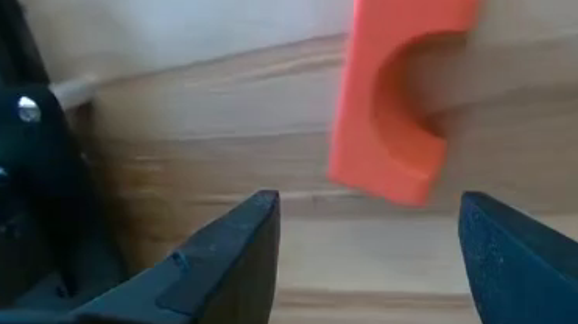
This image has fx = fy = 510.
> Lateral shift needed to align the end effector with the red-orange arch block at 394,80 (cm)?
0.9 cm to the right
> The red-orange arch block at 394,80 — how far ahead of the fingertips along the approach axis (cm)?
5.3 cm
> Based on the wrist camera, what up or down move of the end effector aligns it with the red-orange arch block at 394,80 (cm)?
1.7 cm up
